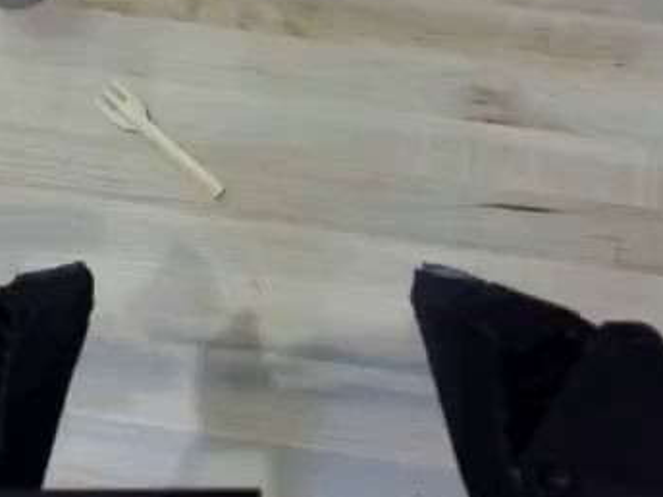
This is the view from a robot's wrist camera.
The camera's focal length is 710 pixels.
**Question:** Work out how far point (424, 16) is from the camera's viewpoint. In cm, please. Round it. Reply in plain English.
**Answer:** Along the camera's viewing axis, point (424, 16) is 52 cm out.

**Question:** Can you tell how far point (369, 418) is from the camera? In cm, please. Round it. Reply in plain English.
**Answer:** Relative to the camera, point (369, 418) sits at a depth of 48 cm.

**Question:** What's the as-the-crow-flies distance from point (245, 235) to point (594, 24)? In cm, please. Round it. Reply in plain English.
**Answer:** The actual distance between point (245, 235) and point (594, 24) is close to 30 cm.

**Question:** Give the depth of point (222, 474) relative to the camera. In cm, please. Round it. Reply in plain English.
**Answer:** From the lens, point (222, 474) is about 46 cm away.

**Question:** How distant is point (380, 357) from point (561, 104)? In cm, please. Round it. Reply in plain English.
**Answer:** A straight line from point (561, 104) to point (380, 357) would be 22 cm long.

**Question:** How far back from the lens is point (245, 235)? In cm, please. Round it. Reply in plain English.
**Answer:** Judging by eye, point (245, 235) is 48 cm from the camera.

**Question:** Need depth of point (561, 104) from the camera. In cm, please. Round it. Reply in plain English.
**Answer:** Point (561, 104) appears at a camera distance of 52 cm.

